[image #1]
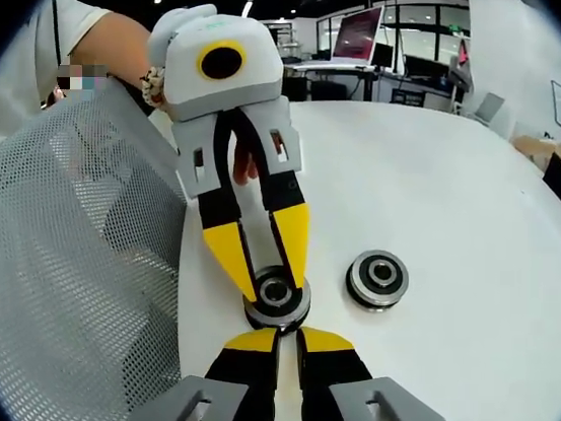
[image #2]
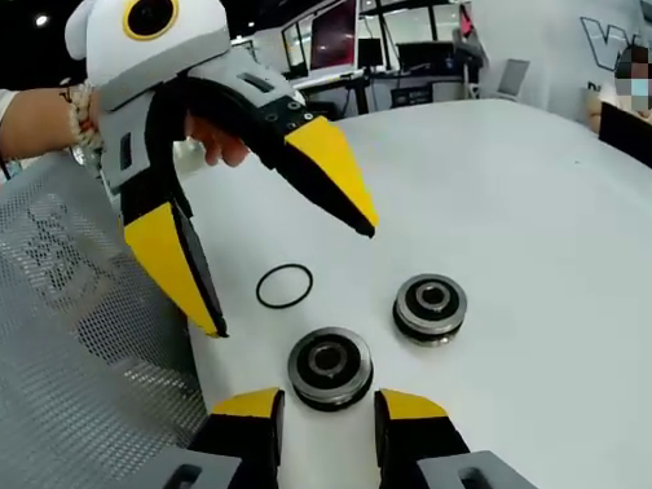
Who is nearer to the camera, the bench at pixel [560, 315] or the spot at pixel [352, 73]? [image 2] The bench at pixel [560, 315] is closer.
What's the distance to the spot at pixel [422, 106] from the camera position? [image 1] Roughly 166.0 cm from the viewpoint.
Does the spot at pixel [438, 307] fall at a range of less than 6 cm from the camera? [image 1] no
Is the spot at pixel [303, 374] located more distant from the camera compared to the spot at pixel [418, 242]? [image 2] no
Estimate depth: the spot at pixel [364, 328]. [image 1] The spot at pixel [364, 328] sits about 11.5 cm away.
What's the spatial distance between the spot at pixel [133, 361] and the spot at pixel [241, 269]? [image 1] I'd say 10.9 cm.
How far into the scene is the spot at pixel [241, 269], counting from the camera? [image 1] Roughly 11.2 cm from the viewpoint.
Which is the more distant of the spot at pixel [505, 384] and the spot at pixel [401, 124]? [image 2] That's the spot at pixel [401, 124].
